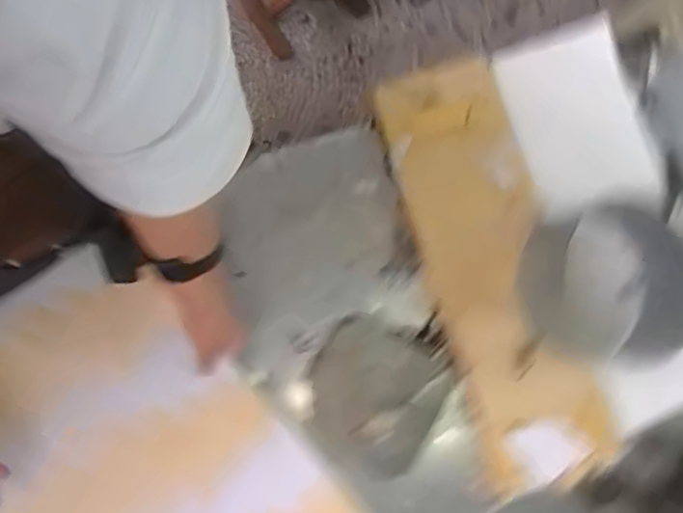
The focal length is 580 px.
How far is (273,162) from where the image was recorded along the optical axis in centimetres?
67.9

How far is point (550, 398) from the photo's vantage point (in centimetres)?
64.6

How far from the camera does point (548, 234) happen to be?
27.32 inches

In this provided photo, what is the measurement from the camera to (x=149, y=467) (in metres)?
0.610

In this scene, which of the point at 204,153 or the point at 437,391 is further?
the point at 437,391

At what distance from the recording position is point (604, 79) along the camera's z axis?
28.56 inches

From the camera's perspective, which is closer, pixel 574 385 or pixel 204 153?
pixel 204 153

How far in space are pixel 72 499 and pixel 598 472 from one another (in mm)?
580

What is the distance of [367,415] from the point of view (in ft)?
2.089

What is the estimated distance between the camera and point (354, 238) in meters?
0.664

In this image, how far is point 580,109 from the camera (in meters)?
0.740

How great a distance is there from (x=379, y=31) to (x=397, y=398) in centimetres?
102.0

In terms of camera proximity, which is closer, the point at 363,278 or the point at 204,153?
the point at 204,153

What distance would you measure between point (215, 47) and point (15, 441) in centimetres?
49.5

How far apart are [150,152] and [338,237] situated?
1.224 feet

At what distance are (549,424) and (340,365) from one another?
0.239m

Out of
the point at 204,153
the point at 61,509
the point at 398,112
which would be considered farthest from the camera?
the point at 398,112

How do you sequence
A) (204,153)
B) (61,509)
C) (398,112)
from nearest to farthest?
1. (204,153)
2. (61,509)
3. (398,112)

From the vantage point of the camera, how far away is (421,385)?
0.635m

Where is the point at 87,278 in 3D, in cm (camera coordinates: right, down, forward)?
(-27.7, 2.4, 63.0)

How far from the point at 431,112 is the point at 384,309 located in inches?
9.54

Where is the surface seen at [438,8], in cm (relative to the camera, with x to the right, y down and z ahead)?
(23.4, -60.0, 139.4)

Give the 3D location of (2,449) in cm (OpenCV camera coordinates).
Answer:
(-34.3, 19.6, 58.5)
